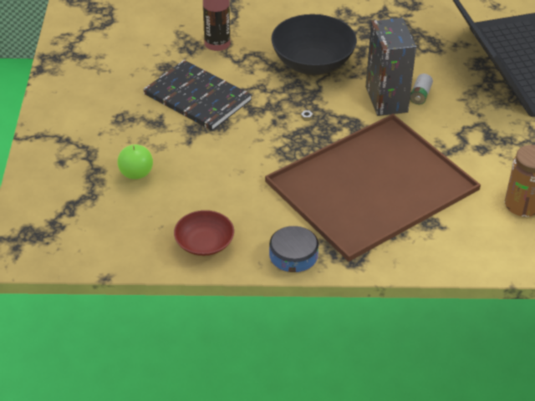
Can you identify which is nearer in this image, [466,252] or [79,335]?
[466,252]

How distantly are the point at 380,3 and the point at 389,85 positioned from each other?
393 mm

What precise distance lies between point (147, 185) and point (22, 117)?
325mm

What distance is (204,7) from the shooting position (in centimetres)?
229.9

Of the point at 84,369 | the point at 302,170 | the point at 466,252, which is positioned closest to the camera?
the point at 466,252

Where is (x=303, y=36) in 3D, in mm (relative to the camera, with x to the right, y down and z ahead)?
(77, -347, 2362)

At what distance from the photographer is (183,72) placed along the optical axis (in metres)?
2.285

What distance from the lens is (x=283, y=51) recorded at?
7.639 feet

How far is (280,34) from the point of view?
2.331 metres

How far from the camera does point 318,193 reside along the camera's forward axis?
2.048 m

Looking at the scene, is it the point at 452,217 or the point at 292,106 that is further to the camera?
the point at 292,106

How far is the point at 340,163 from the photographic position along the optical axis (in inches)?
82.94

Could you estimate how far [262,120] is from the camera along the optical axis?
7.212 ft

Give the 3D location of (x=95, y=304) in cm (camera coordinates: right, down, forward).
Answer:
(-45.6, 27.6, 296.6)

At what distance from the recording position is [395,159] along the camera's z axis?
2.116 metres

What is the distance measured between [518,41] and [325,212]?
663mm

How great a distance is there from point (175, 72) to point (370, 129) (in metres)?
0.422

